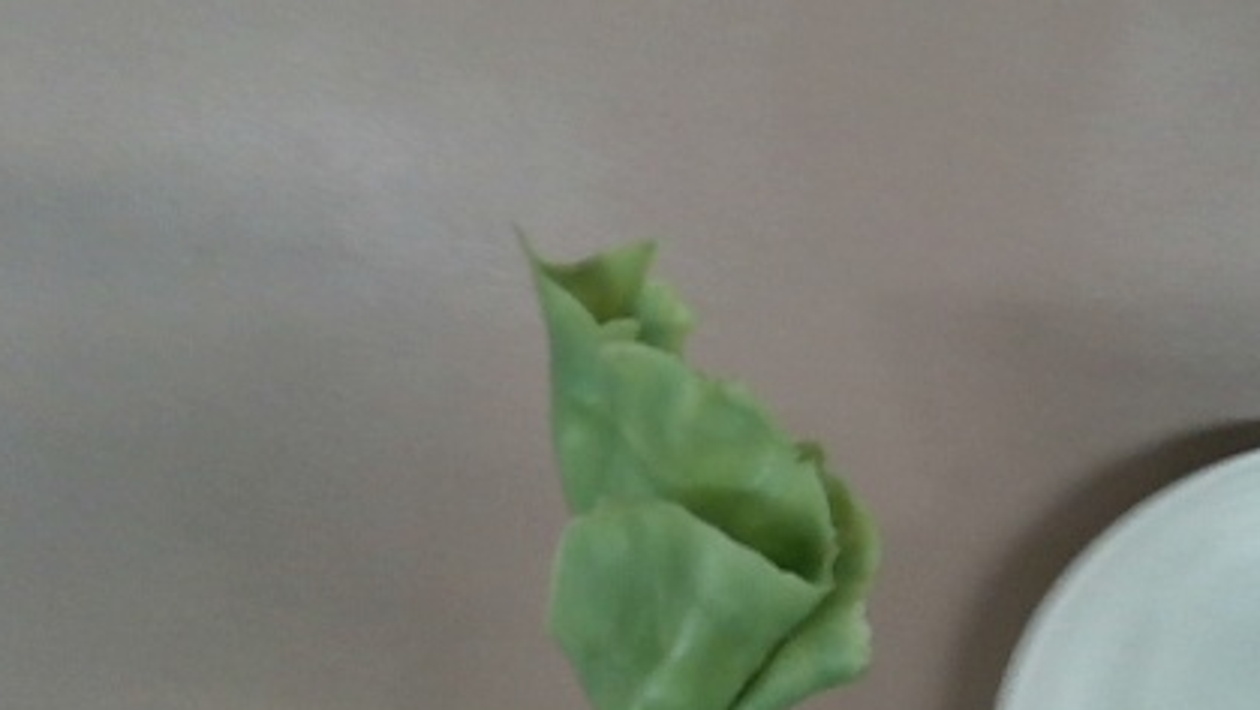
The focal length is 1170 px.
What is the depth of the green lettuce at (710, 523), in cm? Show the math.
Real size ≈ 3.6 cm
Endpoints: (563, 534), (863, 513)
Size in pixels = sqrt((863 - 563)^2 + (534 - 513)^2) = 301 px
Depth = focal length * real size / size in pixels = 1170 * 3.6 / 301 = 14.0 cm
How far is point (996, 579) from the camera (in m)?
0.348
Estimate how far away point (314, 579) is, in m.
0.365
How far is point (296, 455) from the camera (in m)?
0.362
